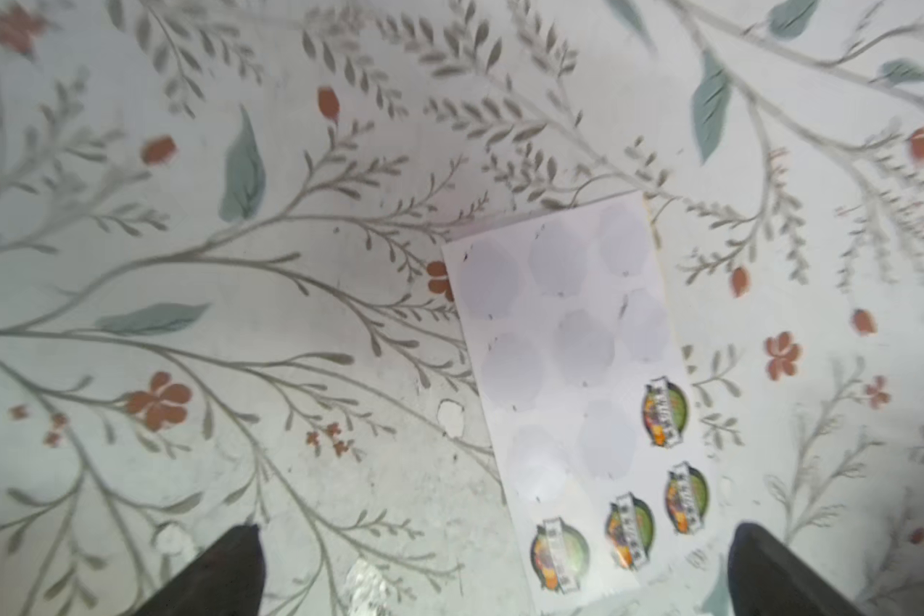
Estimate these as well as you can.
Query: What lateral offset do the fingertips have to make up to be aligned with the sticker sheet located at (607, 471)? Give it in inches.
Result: Right 1.3 in.
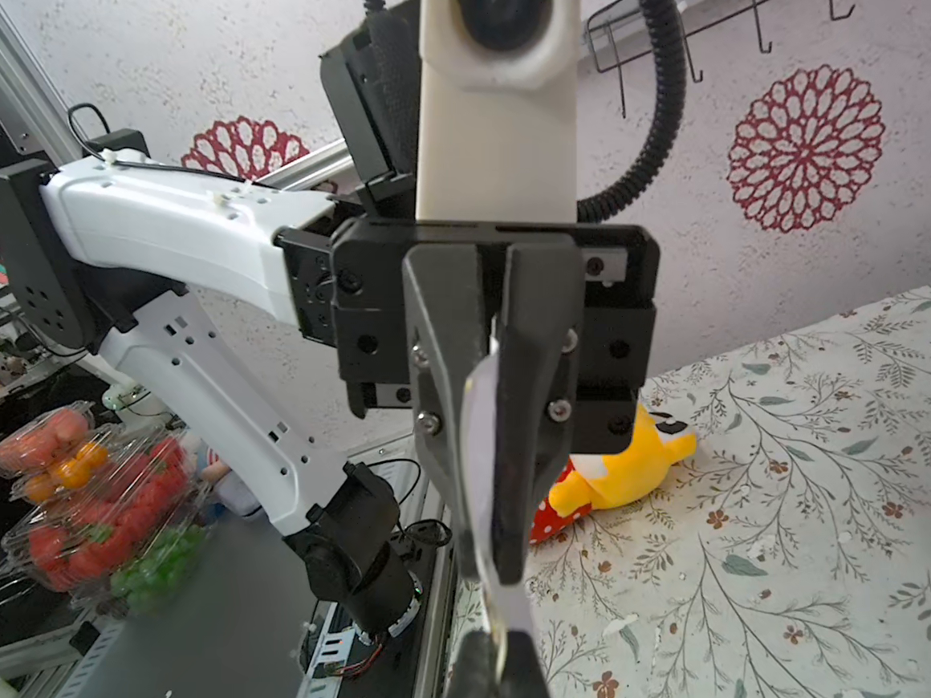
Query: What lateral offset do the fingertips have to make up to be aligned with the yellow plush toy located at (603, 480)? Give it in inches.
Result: Right 3.6 in.
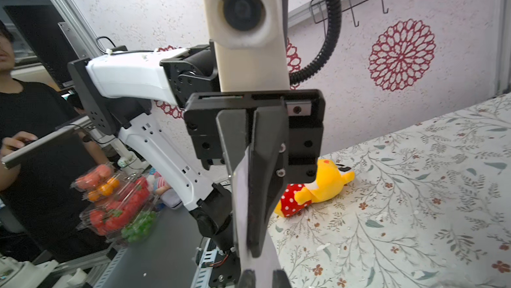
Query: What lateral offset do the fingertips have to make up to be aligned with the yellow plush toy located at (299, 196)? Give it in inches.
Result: Right 3.0 in.
